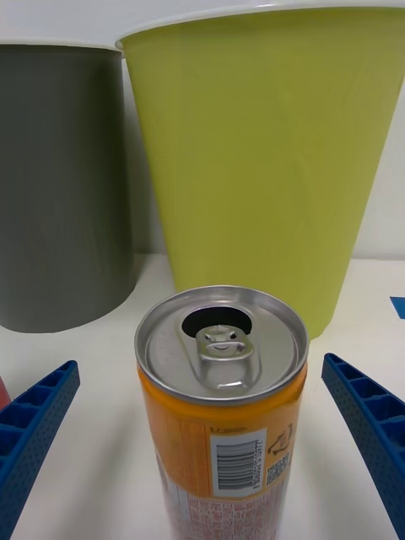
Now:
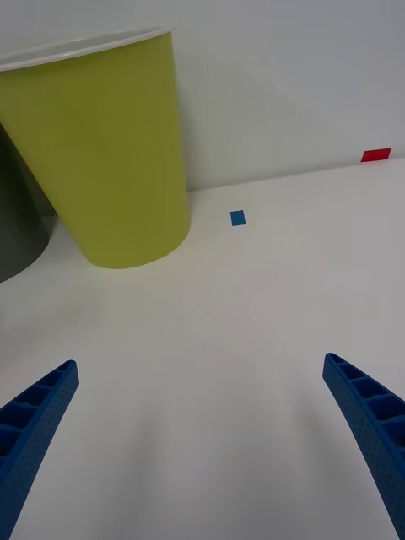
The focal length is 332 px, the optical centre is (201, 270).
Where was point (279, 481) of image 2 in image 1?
out of view
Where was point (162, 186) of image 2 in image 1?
[338, 243]
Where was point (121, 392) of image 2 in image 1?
out of view
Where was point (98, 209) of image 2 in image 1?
[241, 260]
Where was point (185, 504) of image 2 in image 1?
out of view
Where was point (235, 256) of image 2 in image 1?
out of view
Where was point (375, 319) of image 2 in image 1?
out of view
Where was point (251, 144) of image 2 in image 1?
out of view
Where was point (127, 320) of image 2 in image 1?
hidden
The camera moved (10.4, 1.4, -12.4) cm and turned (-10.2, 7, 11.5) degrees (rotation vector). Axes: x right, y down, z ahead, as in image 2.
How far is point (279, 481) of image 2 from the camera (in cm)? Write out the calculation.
Same point in image 1: out of view, so can't triangulate
Estimated depth ≈ 21.6 cm
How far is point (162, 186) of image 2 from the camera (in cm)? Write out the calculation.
Same point in image 1: (338, 243)
Lens distortion: small
Without the rotation = (338, 243) rotated by (10.2, -7, -11.5) degrees = (283, 162)
Shift in x = 283 - 162 = 121 px
Pixels from centre = 283 - 201 = 82 px
Depth = (focal length · move right - pixels from centre · move ahead) / shift = (332 · 10.4 - 82 · (-12.4)) / 121 = (3452.8 - (-1016.8)) / 121 = 4469.6 / 121 = 36.9 cm
